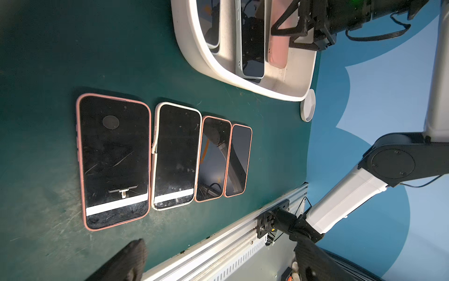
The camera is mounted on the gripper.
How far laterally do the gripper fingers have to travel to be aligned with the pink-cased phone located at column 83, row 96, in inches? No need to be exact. 6 inches left or so.
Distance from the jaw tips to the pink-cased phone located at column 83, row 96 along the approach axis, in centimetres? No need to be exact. About 11 centimetres along the axis.
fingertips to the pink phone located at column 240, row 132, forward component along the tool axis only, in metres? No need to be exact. 0.26 metres.
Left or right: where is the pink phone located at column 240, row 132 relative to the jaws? Right, I think.
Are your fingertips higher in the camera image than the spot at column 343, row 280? Yes.
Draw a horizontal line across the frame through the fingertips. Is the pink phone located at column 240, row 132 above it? Yes.
